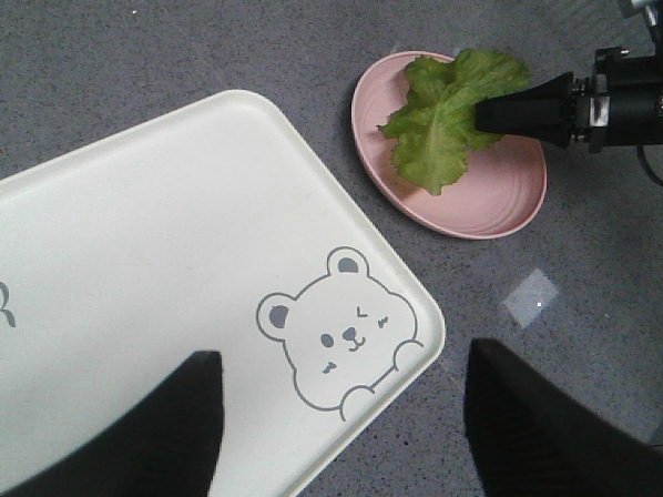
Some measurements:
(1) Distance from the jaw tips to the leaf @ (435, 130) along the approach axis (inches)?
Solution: 14.1 in.
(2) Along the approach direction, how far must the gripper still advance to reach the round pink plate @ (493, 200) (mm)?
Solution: 383 mm.
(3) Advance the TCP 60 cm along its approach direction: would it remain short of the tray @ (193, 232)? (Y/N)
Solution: N.
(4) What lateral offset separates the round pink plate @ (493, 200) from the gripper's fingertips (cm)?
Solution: 14.6 cm to the right.
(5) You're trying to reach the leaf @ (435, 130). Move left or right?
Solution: Right.
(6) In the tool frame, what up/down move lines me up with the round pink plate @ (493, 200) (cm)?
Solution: 7.8 cm down.
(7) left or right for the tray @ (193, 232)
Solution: Left.
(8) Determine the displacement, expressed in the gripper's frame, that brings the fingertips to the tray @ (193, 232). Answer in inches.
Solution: 4.0 in to the left; 2.5 in down; 10.5 in forward.
